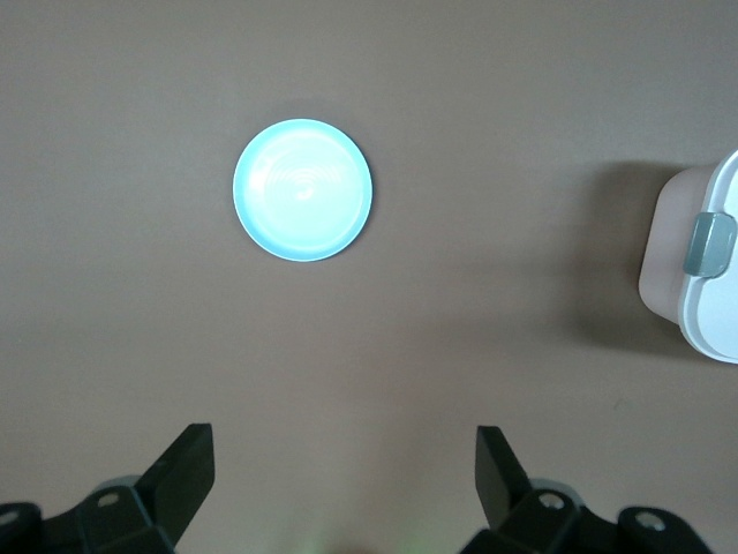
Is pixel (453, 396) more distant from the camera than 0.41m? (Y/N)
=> Y
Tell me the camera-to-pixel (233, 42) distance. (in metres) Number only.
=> 0.579
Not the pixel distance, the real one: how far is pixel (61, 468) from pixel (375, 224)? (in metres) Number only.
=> 0.617
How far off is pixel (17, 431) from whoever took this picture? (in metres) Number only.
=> 0.683
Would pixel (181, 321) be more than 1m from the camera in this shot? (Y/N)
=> N
